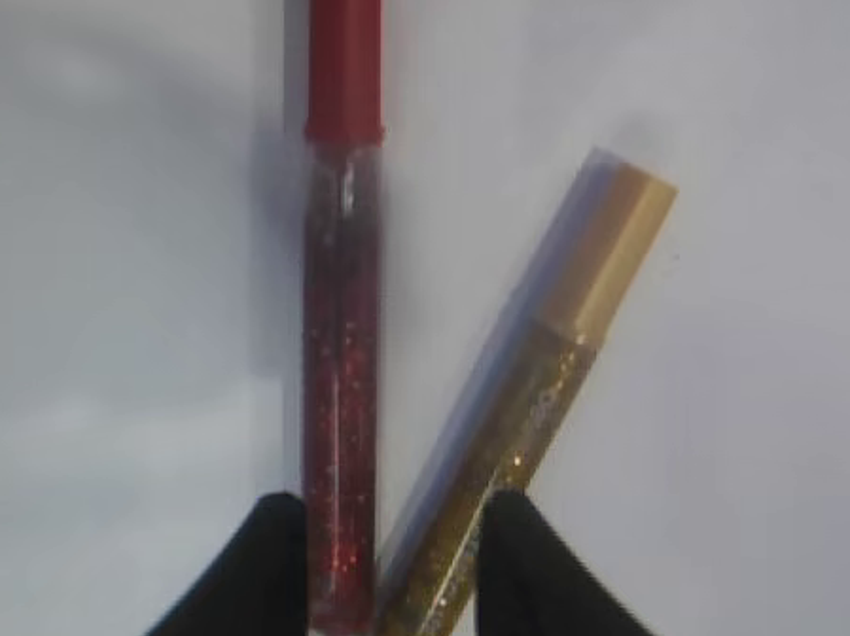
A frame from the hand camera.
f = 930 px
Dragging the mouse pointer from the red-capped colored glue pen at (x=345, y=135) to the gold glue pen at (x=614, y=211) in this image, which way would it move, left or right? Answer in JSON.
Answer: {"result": "right"}
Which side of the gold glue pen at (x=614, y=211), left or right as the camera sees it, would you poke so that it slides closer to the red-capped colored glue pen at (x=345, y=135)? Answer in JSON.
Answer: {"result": "right"}
